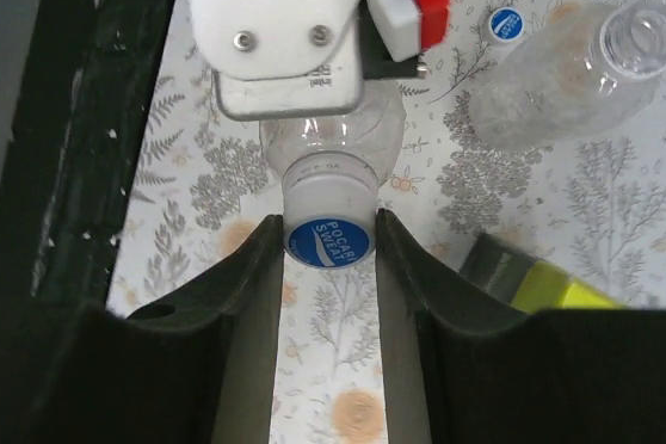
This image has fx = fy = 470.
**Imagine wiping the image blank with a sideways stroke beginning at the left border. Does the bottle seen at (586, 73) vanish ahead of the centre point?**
No.

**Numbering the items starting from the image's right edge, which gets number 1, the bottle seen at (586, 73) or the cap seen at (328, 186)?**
The bottle.

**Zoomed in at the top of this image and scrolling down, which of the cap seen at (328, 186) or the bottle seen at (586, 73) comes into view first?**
The bottle.

